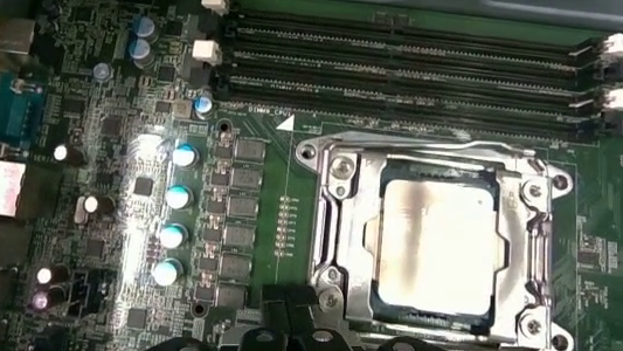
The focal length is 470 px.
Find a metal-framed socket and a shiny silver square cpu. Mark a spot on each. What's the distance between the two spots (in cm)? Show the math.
Metal-framed socket: at (334, 192), depth ~ 16.9 cm
Shiny silver square cpu: at (434, 245), depth ~ 16.1 cm
Difference across the image ~ 3.8 cm
Depth difference = 16.9 - 16.1 = 0.8 cm
Total distance = sqrt(difference across the image**2 + depth difference**2) = sqrt(3.8**2 + 0.8**2) = 3.9 cm
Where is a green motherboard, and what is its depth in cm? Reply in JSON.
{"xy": [270, 192], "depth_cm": 17.2}
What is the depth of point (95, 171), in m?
0.175
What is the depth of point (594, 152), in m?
0.175
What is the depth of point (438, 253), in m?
0.160
